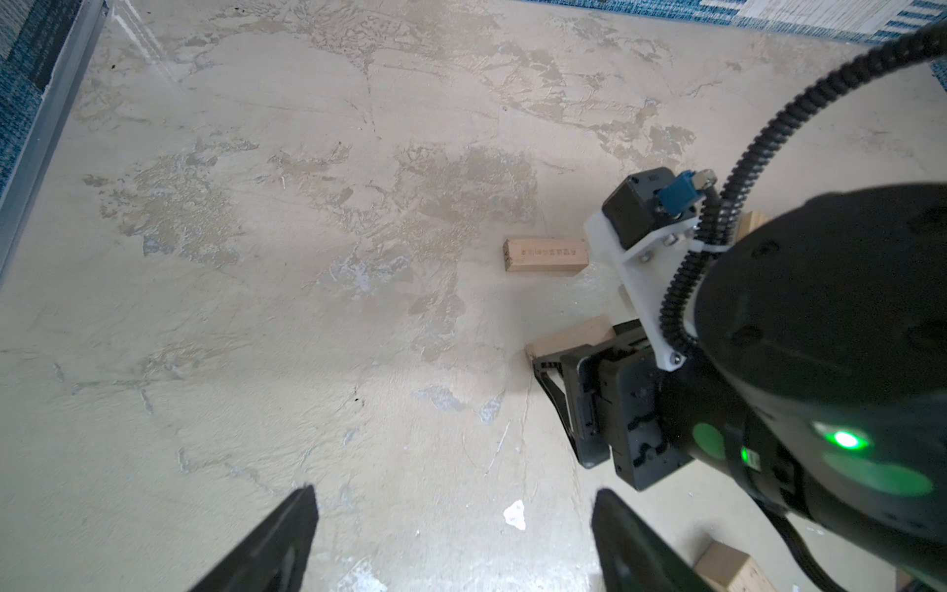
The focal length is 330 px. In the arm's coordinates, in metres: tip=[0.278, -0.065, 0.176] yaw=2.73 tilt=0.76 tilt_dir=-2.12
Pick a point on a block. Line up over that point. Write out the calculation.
Block: at (528, 253)
Going straight down, the gripper lands at: (423, 424)
Gap right in the picture ≈ 0.090 m
Gap up in the picture ≈ 0.132 m
Picture right, in the arm's axes = (cos(yaw), sin(yaw)) = (cos(2.73), sin(2.73)) = (-0.916, 0.400)
Picture up, in the arm's axes = (-sin(yaw), cos(yaw)) = (-0.400, -0.916)
Move = gap right * picture right + gap up * picture up = 0.090 * (-0.916, 0.400) + 0.132 * (-0.400, -0.916) = (-0.135, -0.085) m
Goal = tip + move = (0.278, -0.065) + (-0.135, -0.085) = (0.143, -0.150) m
Length of the move = sqrt((-0.135)^2 + (-0.085)^2) = 0.160 m
Lined up before moving (within 0.02 m)? 0.160 >= 0.02, so no
